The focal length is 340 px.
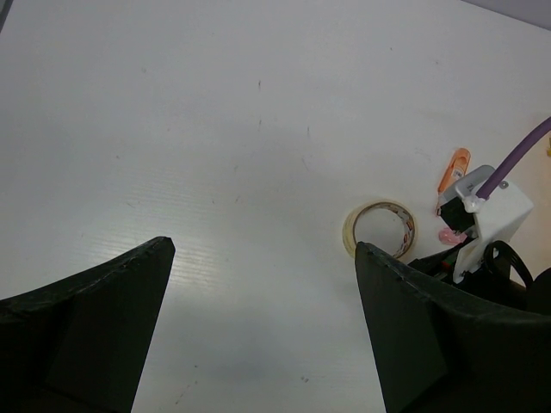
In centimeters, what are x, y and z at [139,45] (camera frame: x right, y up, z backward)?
(-16.6, 20.1, -41.0)

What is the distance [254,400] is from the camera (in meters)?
0.35

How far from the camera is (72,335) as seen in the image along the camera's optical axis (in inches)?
3.12

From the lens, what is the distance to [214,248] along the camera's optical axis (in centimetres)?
37.6

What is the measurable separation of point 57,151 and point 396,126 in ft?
1.39

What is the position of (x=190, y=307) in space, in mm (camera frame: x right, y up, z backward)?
(-90, -104, -356)

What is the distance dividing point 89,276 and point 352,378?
1.183 ft

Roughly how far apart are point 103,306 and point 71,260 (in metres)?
0.29

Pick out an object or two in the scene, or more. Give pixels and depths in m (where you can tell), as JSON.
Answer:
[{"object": "tape ring", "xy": [379, 229]}, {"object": "orange clip", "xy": [454, 168], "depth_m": 0.480}]

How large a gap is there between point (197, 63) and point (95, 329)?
40.1 centimetres

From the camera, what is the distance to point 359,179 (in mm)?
442

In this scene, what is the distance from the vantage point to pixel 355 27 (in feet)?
1.64

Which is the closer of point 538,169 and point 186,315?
point 186,315

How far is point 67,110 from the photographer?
14.60 inches

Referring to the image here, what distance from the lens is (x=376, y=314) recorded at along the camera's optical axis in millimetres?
118

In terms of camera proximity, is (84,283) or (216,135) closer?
(84,283)

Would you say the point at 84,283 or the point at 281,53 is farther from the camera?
the point at 281,53

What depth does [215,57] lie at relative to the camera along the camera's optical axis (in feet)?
1.41
